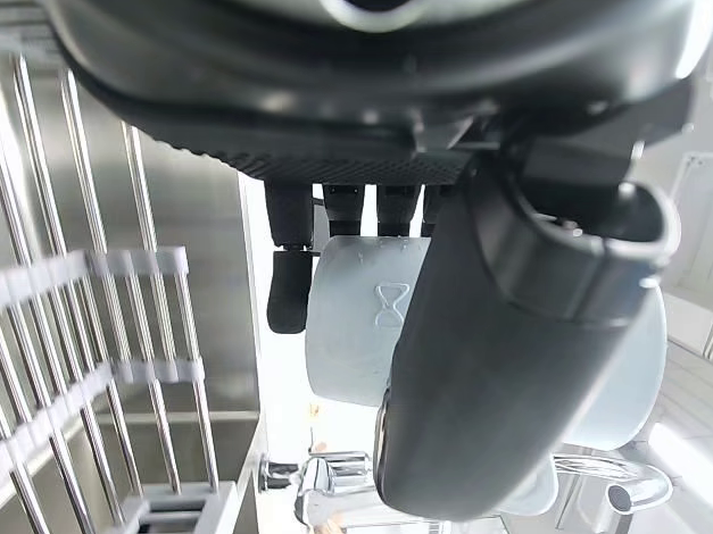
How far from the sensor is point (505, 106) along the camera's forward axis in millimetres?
44

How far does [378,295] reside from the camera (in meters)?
0.115

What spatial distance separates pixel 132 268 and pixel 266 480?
310mm

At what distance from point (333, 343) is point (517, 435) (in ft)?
0.227

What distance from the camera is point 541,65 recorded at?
0.128 feet

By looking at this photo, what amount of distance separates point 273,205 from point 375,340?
0.202 feet

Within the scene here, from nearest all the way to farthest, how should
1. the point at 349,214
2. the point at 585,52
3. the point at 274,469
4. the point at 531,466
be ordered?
the point at 585,52 < the point at 531,466 < the point at 349,214 < the point at 274,469

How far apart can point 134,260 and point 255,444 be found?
278 mm

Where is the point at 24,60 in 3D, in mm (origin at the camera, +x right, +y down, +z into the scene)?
(-163, -101, 173)

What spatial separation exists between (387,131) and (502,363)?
39 millimetres

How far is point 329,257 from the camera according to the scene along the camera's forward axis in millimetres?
128

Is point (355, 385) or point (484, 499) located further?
point (355, 385)

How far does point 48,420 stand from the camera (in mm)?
196

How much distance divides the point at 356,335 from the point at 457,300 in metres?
0.067

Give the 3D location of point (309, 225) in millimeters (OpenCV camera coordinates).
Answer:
(-18, -16, 136)

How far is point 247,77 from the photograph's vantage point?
1.72 inches

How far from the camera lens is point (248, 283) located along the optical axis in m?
0.382

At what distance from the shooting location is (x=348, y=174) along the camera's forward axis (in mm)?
77

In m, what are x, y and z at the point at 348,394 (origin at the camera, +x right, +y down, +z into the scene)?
(-0.003, 0.047, 0.124)

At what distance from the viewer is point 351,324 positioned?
0.116m

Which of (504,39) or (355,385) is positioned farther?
(355,385)

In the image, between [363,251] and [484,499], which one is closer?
[484,499]

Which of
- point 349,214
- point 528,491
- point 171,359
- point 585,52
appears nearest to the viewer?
point 585,52
